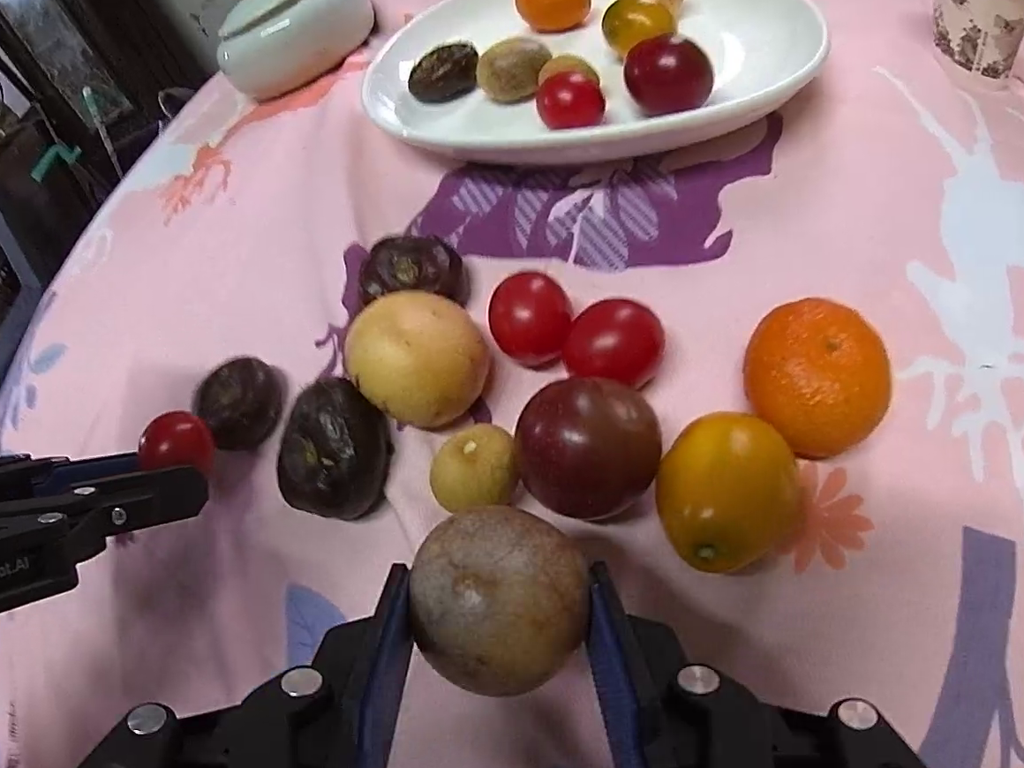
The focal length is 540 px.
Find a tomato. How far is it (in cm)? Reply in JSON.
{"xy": [614, 341], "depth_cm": 15.5}
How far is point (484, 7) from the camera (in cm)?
28.5
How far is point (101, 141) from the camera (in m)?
1.06
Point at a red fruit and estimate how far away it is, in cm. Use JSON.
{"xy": [173, 440], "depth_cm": 16.5}
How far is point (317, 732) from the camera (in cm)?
6.8
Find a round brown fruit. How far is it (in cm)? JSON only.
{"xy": [497, 576], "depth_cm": 10.2}
